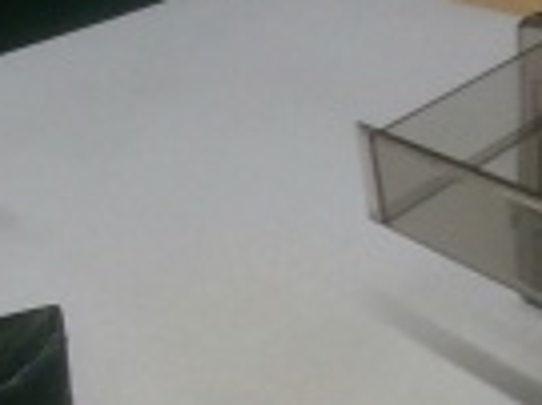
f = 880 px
greater camera distance (pixel (455, 298), pixel (86, 142)): pixel (86, 142)
measured depth of pixel (407, 94) (cm): 48.6
pixel (22, 370) camera depth (cm): 8.1
greater camera distance (pixel (54, 242), pixel (166, 98)): pixel (166, 98)
pixel (182, 90) distance to camera (cm): 54.0
line length pixel (455, 298) to pixel (182, 90) (cm): 27.0
